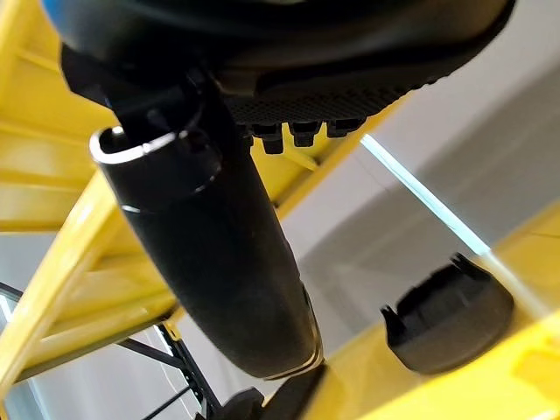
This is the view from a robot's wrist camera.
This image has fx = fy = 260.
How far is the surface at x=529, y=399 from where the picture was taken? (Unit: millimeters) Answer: 151 mm
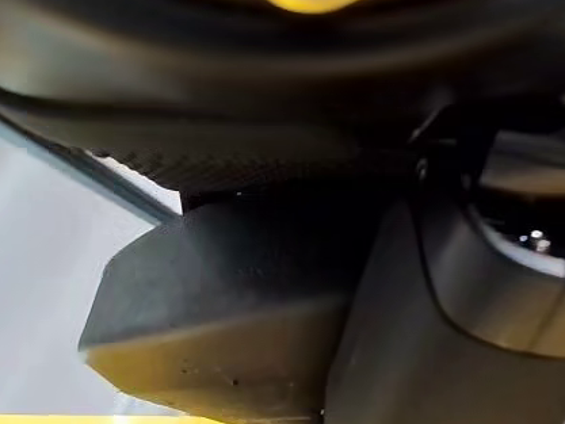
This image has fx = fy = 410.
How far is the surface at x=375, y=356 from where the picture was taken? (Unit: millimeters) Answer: 63 mm
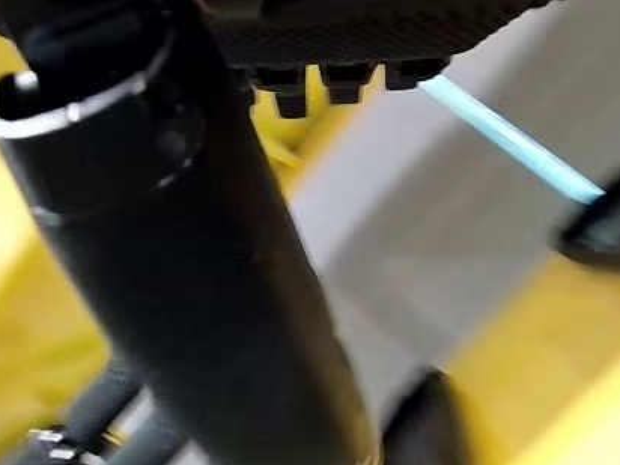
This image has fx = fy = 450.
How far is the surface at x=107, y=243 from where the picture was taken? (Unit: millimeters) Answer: 50 mm
